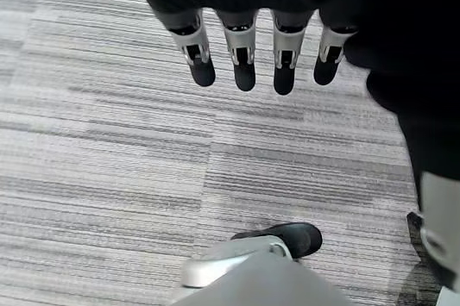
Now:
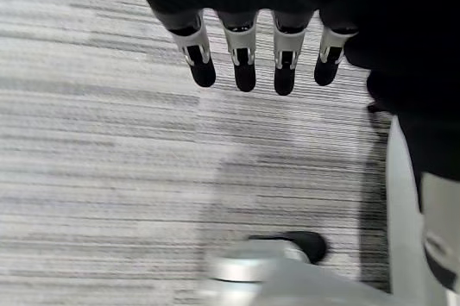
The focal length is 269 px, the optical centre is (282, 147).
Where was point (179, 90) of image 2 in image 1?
[178, 195]
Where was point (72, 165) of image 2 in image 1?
[60, 282]
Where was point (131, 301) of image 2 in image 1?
out of view
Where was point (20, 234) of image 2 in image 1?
out of view
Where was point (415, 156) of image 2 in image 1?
on the gripper
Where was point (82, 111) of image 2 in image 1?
[73, 219]
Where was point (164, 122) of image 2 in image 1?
[158, 235]
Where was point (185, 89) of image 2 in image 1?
[185, 192]
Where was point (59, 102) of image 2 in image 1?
[52, 207]
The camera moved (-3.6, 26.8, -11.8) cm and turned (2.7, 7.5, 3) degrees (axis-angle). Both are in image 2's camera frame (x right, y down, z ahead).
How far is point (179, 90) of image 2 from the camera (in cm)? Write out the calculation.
Same point in image 1: (178, 195)
Lens distortion: small
With the camera's turn undone = (178, 195) rotated by (-2.7, -7.5, -3) degrees = (137, 218)
Shift in y = 218 - 90 = 128 px
Pixels from centre = 218 - 147 = 71 px
Depth = (focal length × move down - pixels from centre × move ahead) / shift = (269 × 26.8 - 71 × (-11.8)) / 128 = (7209.2 - (-837.8)) / 128 = 8047 / 128 = 62.9 cm
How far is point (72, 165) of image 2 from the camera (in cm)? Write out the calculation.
Same point in image 1: (60, 282)
Lens distortion: small
With the camera's turn undone = (60, 282) rotated by (-2.7, -7.5, -3) degrees = (-5, 332)
Shift in y = 332 - 165 = 167 px
Pixels from centre = 332 - 147 = 185 px
Depth = (focal length × move down - pixels from centre × move ahead) / shift = (269 × 26.8 - 185 × (-11.8)) / 167 = (7209.2 - (-2183)) / 167 = 9392.2 / 167 = 56.2 cm
